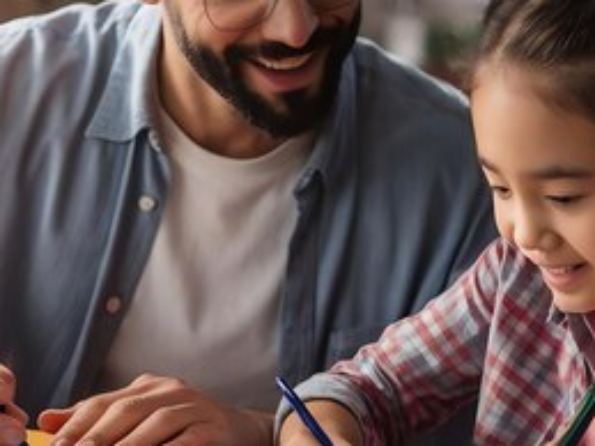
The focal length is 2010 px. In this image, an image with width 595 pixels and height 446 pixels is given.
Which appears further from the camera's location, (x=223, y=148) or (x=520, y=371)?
(x=223, y=148)

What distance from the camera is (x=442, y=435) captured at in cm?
210

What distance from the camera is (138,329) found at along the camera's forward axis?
7.11 ft

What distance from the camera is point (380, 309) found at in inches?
85.1

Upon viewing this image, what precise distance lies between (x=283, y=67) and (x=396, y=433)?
0.41 metres

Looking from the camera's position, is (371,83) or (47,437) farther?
(371,83)

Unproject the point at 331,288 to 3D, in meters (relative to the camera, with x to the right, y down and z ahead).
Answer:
(0.04, 0.07, 2.15)

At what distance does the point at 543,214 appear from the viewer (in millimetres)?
1630

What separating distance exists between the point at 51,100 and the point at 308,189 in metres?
0.30

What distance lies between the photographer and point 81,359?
214 cm

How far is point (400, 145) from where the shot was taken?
2.20 meters

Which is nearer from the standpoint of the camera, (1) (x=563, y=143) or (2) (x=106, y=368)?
(1) (x=563, y=143)

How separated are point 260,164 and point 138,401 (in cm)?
47

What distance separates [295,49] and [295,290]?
272 mm

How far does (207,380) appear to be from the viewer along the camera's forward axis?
216 cm

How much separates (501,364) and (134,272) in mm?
494

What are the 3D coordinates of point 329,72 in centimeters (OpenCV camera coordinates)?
(3, -16, 209)

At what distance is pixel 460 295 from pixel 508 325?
2.6 inches

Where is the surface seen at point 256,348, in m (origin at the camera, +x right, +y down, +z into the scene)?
(-0.04, 0.13, 2.16)

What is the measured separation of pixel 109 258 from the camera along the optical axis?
2.15 metres

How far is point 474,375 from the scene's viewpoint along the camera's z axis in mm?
1907
